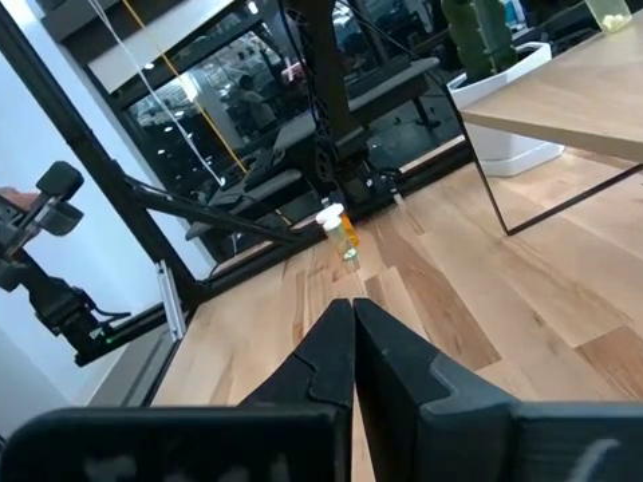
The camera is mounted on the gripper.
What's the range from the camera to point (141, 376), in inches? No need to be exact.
Roughly 26 inches.
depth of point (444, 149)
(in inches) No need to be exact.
Roughly 32 inches.
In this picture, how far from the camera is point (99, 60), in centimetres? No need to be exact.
Around 351 centimetres.
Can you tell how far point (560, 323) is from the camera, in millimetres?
Roughly 330 millimetres.
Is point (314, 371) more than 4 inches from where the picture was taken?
No.
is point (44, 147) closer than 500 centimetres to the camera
Yes.
